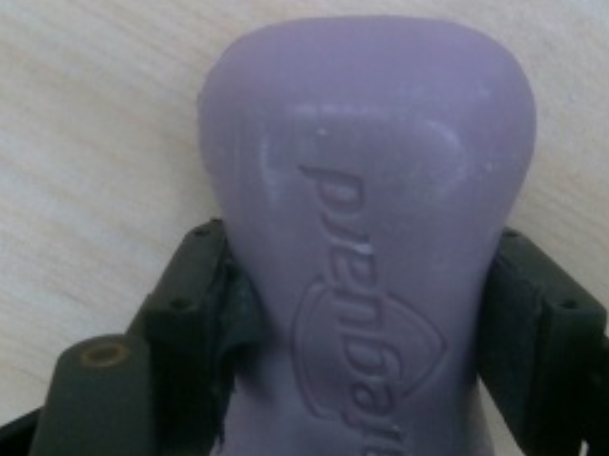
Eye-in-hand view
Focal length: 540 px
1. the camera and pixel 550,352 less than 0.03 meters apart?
No
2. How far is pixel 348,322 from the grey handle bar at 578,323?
I don't see a grey handle bar.
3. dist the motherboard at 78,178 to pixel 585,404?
This photo doesn't show any motherboard.
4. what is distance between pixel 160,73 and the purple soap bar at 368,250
0.059 meters
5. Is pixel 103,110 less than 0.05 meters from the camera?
No
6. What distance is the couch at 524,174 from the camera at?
I don't see the couch anywhere in the frame.
